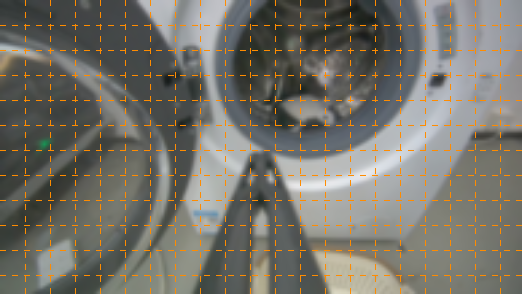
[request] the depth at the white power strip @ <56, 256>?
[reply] 248 mm
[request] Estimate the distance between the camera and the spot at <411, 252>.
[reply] 551 mm
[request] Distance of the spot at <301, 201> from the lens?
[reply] 487 mm
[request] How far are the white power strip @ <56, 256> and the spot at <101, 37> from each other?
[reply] 286 mm
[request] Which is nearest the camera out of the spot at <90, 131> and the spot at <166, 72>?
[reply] The spot at <90, 131>
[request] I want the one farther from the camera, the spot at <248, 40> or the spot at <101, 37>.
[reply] The spot at <248, 40>
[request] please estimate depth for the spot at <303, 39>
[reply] 630 mm
